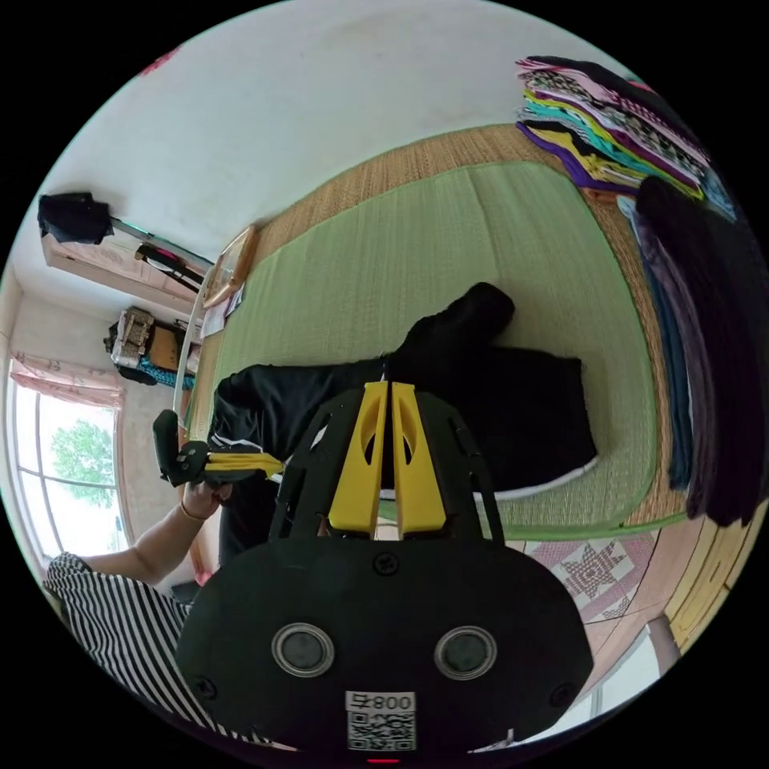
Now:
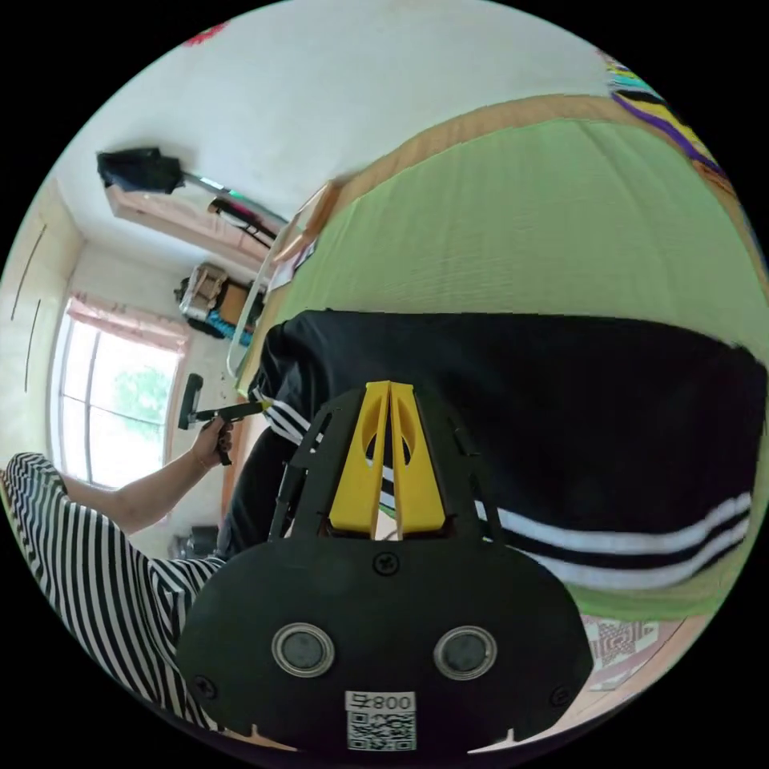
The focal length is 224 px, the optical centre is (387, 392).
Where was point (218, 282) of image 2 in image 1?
[145, 326]
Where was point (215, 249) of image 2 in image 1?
[140, 293]
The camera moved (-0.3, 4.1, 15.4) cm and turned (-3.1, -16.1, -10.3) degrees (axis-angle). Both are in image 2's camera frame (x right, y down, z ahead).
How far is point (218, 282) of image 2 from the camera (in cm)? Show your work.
Same point in image 1: (145, 326)
Lens distortion: too large to triangulate
Depth ≈ 217.0 cm
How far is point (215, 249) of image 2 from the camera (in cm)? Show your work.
Same point in image 1: (140, 293)
Lens distortion: too large to triangulate
Depth ≈ 178.8 cm
